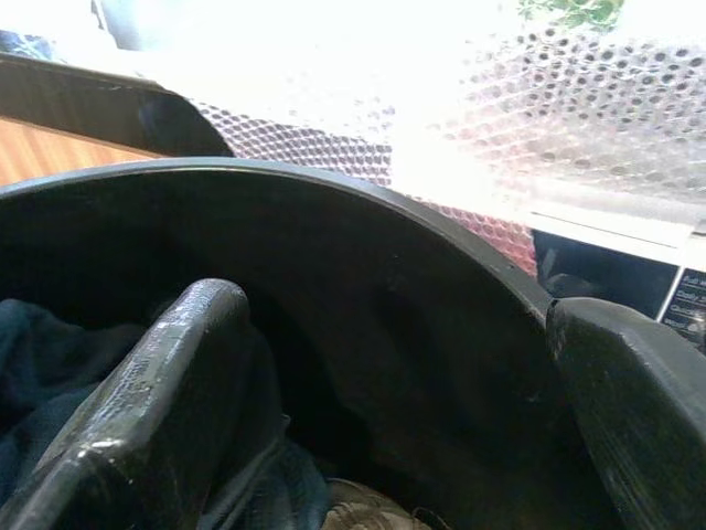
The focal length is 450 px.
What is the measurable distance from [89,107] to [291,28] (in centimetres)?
44.0

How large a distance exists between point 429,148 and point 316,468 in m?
0.184

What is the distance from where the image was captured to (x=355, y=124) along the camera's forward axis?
0.819ft

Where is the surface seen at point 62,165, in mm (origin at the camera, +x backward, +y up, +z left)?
(-642, 144, 429)

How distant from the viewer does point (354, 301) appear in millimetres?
215

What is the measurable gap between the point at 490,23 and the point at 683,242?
0.153 metres

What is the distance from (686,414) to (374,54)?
208 mm

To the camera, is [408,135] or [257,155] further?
[257,155]

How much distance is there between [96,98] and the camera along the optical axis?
20.98 inches

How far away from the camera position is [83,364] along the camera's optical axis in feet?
0.582

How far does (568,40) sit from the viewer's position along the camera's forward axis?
7.75 inches

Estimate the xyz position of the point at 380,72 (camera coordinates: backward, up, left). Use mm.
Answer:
(-227, 97, -11)

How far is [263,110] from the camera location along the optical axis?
27.5cm

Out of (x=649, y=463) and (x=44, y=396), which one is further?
(x=44, y=396)

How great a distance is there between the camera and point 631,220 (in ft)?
0.775

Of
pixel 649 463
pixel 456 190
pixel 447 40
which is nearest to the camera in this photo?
pixel 649 463

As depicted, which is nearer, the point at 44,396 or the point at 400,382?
the point at 44,396

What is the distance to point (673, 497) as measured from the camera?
61mm

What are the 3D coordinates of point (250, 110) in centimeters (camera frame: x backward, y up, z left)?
(-27.9, 9.6, 6.7)

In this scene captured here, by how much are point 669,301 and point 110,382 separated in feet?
1.072

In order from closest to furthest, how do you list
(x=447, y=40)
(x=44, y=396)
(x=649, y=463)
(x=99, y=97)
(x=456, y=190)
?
(x=649, y=463)
(x=44, y=396)
(x=447, y=40)
(x=456, y=190)
(x=99, y=97)

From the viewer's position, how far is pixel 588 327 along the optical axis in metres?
0.083
